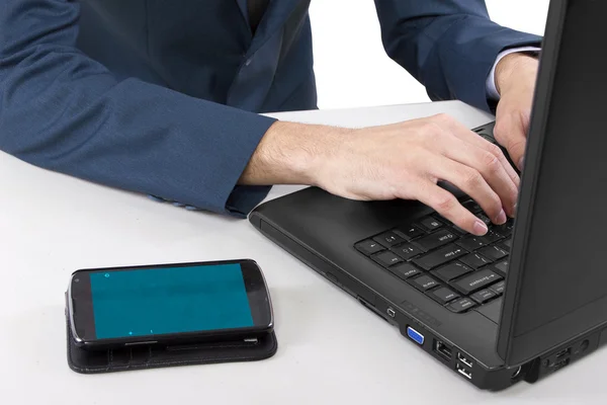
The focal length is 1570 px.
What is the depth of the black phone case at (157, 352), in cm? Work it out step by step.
Edges: (66, 342), (275, 353)
Actual size across the line of sight ≈ 13.3 cm
Size in the image = √((275 - 66)² + (353 - 342)²) = 209 px
Depth = focal length × actual size / size in the image = 1570 × 13.3 / 209 = 99.9 cm
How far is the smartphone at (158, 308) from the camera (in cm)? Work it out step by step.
Edges: (68, 310), (270, 297)
Actual size across the line of sight ≈ 13.2 cm
Size in the image = √((270 - 68)² + (310 - 297)²) = 202 px
Depth = focal length × actual size / size in the image = 1570 × 13.2 / 202 = 102.6 cm
